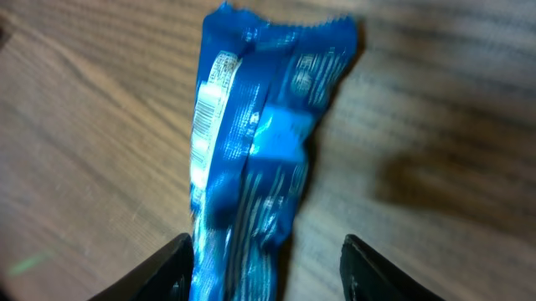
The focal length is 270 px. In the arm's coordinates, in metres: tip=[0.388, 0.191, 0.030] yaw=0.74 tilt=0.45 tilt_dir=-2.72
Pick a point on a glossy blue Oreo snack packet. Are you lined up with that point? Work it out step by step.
Glossy blue Oreo snack packet: at (272, 65)
Where the gripper would land: (279, 228)
Error right in the image ≈ -0.001 m
Error up in the image ≈ 0.062 m
Image right, in the arm's axes = (cos(yaw), sin(yaw)) = (cos(0.74), sin(0.74)) = (0.738, 0.674)
Image up, in the arm's axes = (-sin(yaw), cos(yaw)) = (-0.674, 0.738)
Move = error right × image right + error up × image up = -0.001 × (0.738, 0.674) + 0.062 × (-0.674, 0.738) = (-0.043, 0.045) m
Target = tip + move = (0.388, 0.191) + (-0.043, 0.045) = (0.345, 0.236) m
Length of the move = √((-0.043)² + 0.045²) = 0.062 m
Lined up (within 0.02 m)? 0.062 ≥ 0.02, so no
